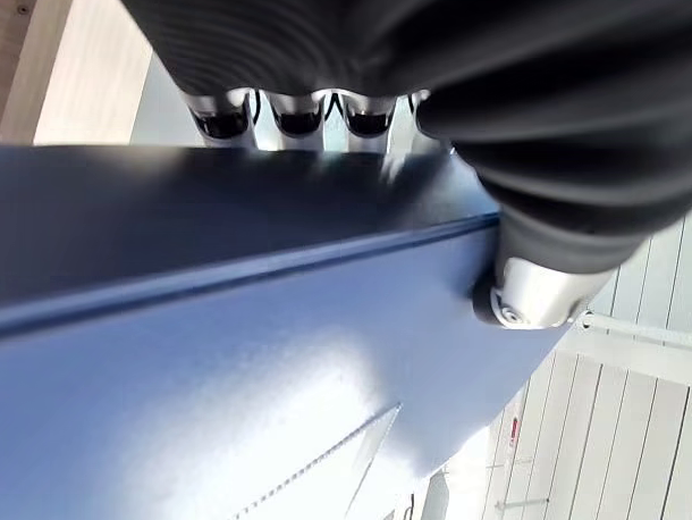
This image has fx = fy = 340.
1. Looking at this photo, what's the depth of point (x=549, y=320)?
88 mm.
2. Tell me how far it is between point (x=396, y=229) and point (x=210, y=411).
54 mm.
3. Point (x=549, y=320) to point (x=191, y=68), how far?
104 mm.
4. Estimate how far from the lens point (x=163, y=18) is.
65 mm.
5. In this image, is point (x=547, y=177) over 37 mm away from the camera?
Yes.
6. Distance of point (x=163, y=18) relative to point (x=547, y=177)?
75 mm.
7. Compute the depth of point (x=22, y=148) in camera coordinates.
73 mm.
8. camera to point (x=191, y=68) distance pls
76 mm.
